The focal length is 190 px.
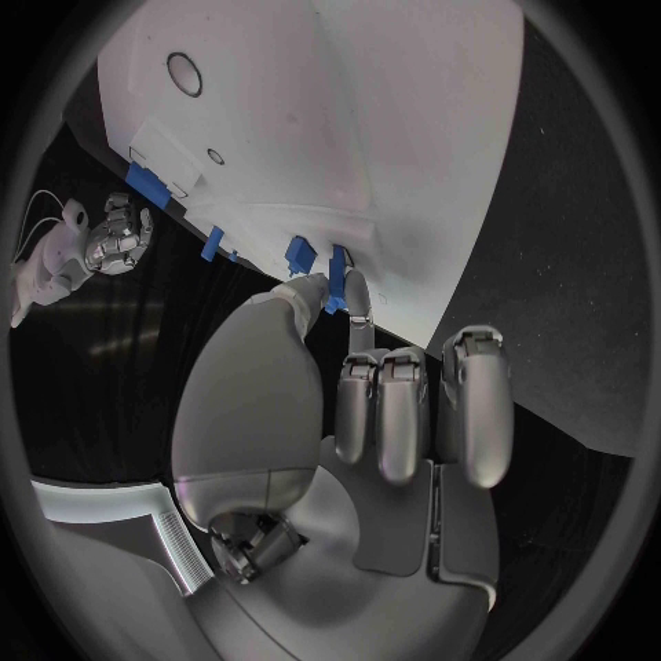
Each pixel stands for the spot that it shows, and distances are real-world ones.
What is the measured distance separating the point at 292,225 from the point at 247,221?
7.5cm

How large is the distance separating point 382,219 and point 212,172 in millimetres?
136

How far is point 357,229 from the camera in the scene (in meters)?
0.10

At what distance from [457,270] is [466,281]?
0.049 feet

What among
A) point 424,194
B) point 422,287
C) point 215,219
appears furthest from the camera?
point 215,219

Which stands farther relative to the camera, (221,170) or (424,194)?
(221,170)

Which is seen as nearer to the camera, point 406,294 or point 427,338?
point 406,294

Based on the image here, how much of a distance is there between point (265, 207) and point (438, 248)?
121 millimetres

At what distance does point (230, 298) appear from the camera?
2.523ft

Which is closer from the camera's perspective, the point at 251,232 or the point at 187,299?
the point at 251,232

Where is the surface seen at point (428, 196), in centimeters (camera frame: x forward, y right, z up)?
(6.1, 3.9, 4.4)

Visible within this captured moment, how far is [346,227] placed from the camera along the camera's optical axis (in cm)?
10.0

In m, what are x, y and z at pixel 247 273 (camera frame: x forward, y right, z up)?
(0.763, -0.385, 0.209)

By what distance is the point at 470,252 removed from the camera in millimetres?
73

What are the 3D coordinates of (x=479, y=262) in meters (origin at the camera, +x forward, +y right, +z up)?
(0.077, 0.078, 0.029)

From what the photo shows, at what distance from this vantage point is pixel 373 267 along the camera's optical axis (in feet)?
0.40

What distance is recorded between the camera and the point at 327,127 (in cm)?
4.8

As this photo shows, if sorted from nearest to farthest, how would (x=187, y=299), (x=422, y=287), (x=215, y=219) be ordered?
(x=422, y=287), (x=215, y=219), (x=187, y=299)

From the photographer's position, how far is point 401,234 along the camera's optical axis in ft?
0.30

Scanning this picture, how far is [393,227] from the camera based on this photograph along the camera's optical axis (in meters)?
0.09

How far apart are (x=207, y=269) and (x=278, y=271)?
0.76 meters

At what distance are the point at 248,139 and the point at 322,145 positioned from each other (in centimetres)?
3.8

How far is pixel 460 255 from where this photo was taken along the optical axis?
3.09 inches
